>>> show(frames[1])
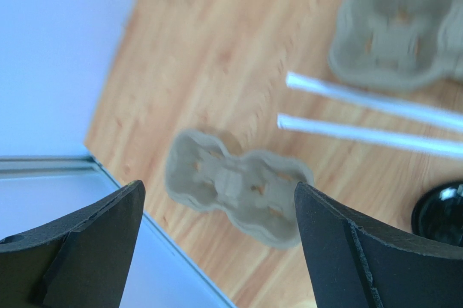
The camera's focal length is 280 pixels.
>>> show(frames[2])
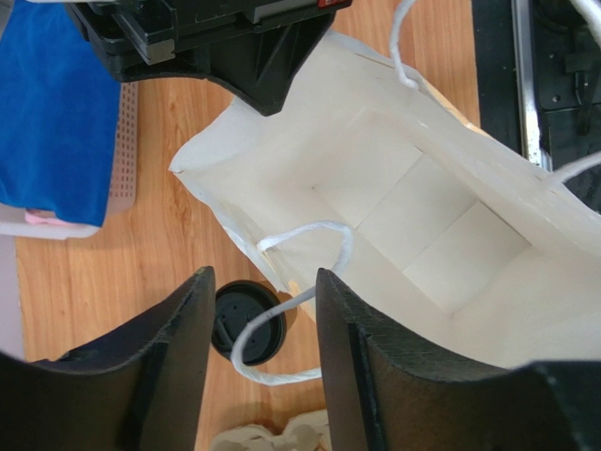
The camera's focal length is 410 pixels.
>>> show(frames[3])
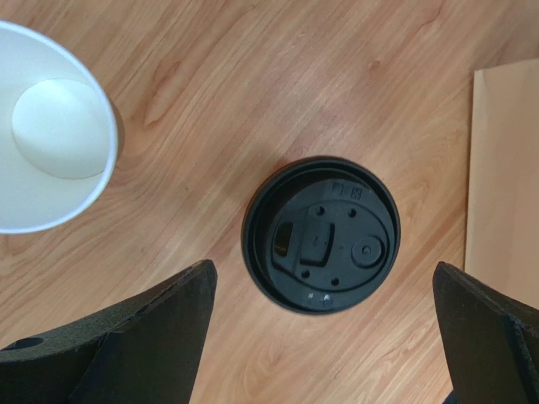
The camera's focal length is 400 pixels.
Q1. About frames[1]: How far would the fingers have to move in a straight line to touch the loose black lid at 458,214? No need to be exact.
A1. 237 mm

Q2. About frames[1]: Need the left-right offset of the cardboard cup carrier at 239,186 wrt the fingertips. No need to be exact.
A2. right 23 mm

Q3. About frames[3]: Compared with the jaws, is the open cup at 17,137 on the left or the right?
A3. left

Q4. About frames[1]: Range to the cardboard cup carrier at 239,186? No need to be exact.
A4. 343 mm

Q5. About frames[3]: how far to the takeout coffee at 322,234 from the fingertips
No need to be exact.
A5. 56 mm

